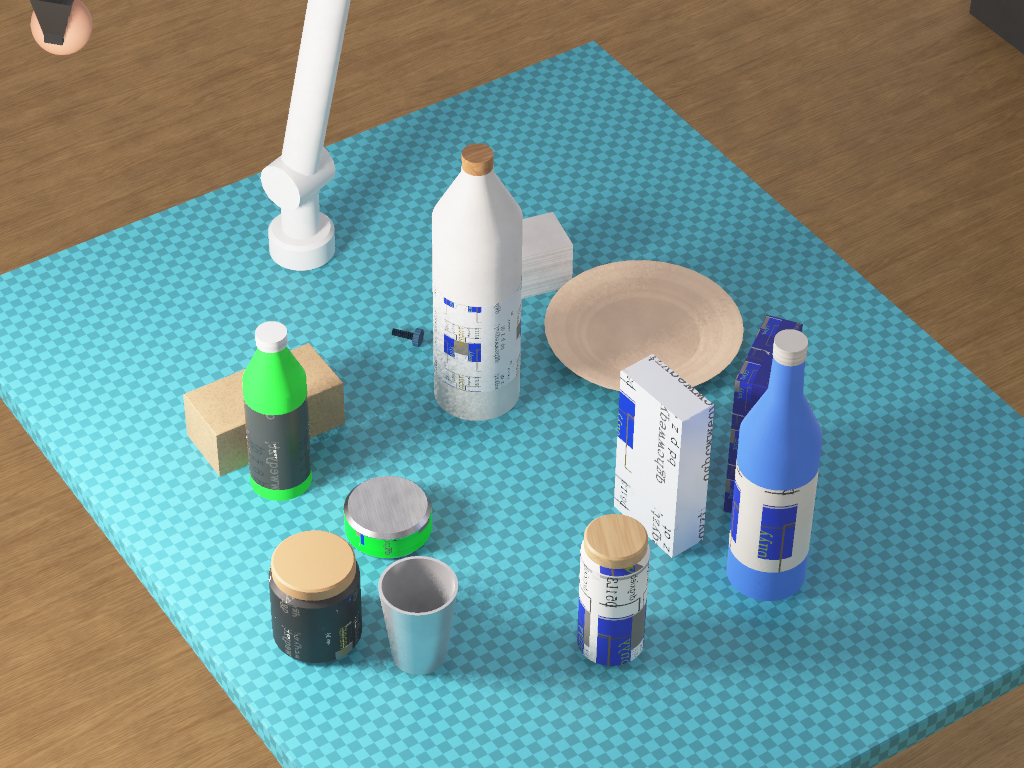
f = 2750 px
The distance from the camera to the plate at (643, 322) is 2.9 metres.
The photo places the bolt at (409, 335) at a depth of 2.9 metres.
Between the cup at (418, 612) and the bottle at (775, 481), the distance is 0.4 metres.
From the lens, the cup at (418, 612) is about 2.6 metres away.
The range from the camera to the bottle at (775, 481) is 2.5 metres.
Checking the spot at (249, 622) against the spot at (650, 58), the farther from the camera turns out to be the spot at (650, 58).
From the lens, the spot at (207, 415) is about 2.7 metres away.
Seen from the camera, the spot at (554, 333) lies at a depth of 2.9 metres.
